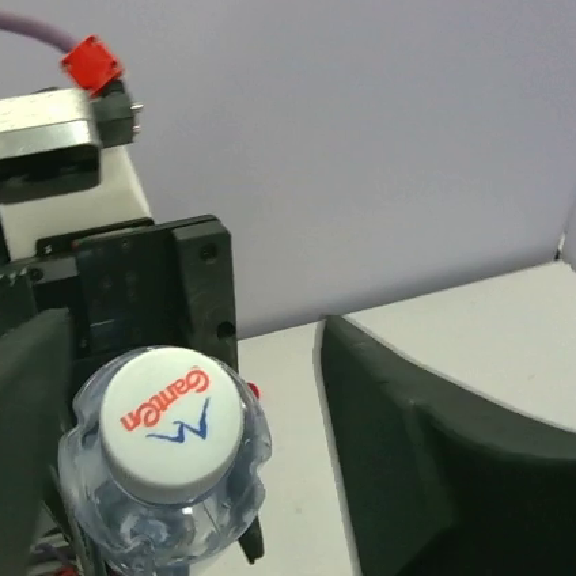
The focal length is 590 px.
**Tell me how wide the white Ganten cap at pixel (171,419) is.**
The white Ganten cap at pixel (171,419): about 1.2 inches.

